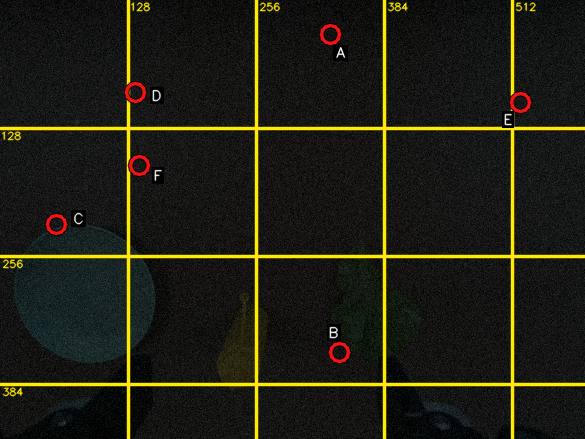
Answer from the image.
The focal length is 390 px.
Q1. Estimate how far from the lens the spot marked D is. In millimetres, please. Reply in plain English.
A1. Roughly 517 millimeters.

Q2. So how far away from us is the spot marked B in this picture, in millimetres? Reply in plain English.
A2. Somewhere near 553 millimeters.

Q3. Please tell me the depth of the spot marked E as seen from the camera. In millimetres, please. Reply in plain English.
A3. Its depth is about 506 millimeters.

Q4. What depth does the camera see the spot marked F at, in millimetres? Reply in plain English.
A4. The spot marked F sits about 528 millimeters away.

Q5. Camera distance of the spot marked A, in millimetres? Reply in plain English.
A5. Close to 502 millimeters.

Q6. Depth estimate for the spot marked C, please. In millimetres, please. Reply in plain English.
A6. Roughly 541 millimeters.

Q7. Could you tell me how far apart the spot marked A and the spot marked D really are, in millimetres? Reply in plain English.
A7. roughly 270 millimeters

